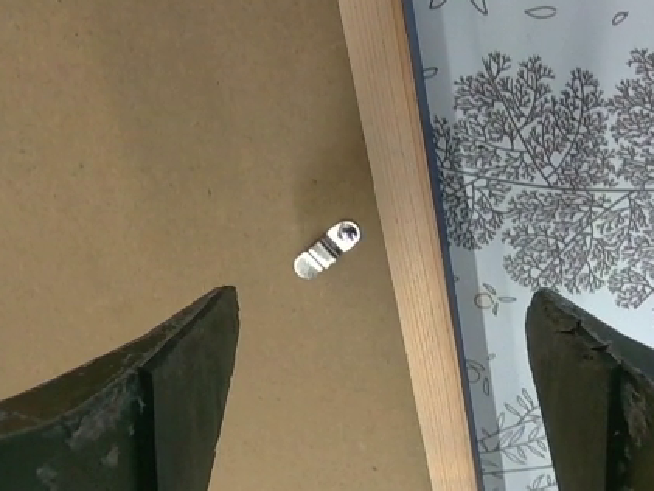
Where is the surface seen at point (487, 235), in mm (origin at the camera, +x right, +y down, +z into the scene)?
(48, -3, 177)

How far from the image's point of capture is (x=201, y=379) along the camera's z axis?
12.4 cm

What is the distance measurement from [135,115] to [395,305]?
0.094m

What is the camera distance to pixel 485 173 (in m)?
0.170

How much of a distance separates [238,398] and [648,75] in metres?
0.165

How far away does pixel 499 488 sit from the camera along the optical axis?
21.6 cm

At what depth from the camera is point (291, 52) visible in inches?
6.38

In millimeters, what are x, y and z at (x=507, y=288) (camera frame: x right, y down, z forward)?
(55, 13, 183)

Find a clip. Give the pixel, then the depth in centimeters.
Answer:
(327, 250), 18.3 centimeters

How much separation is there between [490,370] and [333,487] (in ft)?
0.244

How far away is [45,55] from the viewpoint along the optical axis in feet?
0.591

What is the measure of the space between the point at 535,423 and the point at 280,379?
0.087 m

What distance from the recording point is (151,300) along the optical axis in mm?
208

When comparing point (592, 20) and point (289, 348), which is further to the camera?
point (289, 348)

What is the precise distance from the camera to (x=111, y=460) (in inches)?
3.39

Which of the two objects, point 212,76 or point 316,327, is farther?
point 316,327

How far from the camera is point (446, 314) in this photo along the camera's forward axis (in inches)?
6.70

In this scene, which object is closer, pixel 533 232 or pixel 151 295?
pixel 533 232
